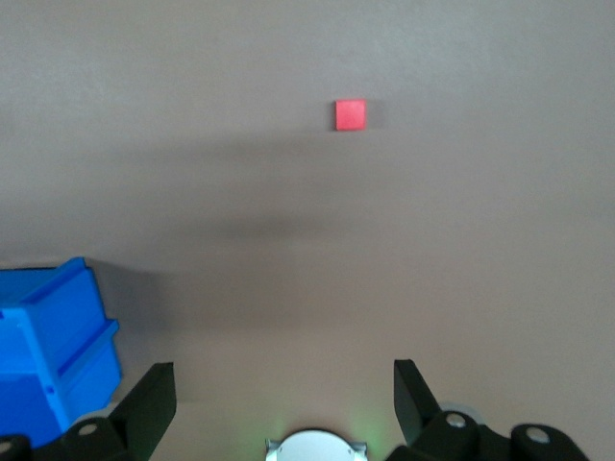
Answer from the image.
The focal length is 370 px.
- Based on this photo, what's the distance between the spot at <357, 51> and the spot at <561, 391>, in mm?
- About 610 mm.
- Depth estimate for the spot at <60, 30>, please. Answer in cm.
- Looks like 46.5 cm.
